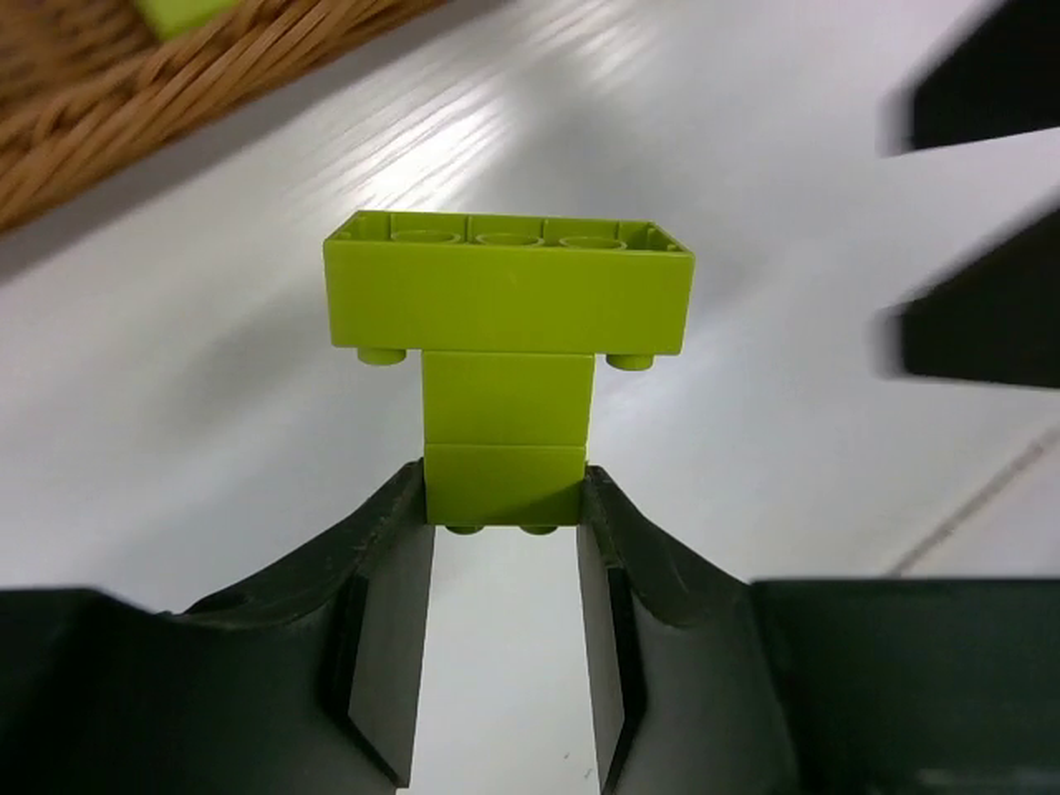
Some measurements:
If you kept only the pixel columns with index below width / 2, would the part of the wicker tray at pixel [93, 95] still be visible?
Yes.

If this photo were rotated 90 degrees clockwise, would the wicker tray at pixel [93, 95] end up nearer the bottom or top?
Top.

